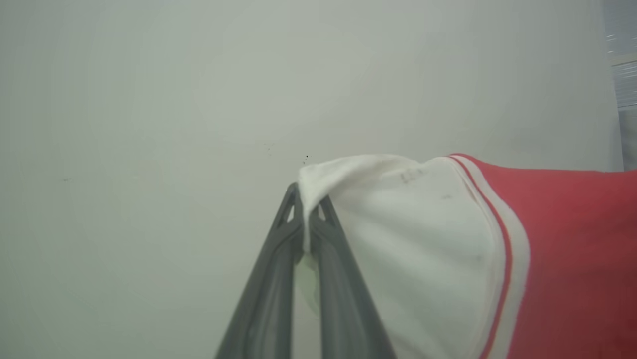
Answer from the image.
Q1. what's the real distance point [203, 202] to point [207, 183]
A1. 3.6 cm

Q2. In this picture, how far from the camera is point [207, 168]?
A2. 45.4 cm

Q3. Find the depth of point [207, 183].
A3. 45.5 cm

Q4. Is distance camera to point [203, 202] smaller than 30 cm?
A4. No

